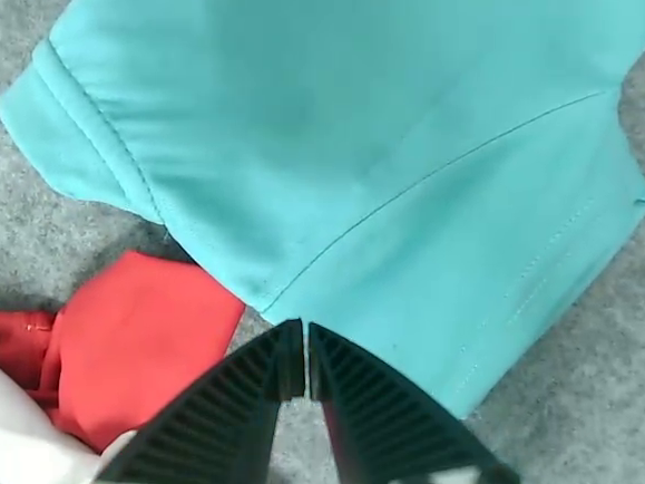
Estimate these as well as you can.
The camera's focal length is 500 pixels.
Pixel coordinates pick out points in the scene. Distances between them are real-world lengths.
the spot at (272, 279) distance from the spot at (527, 83): 110 millimeters.
estimated depth of the spot at (272, 279): 170 millimeters.
the spot at (114, 218) / the spot at (293, 121) distance: 92 millimeters.
